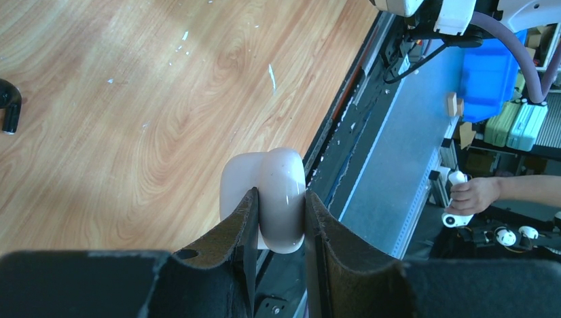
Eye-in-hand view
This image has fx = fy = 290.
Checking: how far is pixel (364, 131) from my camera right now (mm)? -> That's 495 mm.
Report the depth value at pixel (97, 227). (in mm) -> Depth: 227 mm.
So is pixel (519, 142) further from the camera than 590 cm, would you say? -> no
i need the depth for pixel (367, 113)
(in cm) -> 48.8 cm or so.
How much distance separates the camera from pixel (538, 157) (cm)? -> I'd say 360.5 cm.
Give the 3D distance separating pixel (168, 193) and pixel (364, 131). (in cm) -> About 34.3 cm, straight-line.
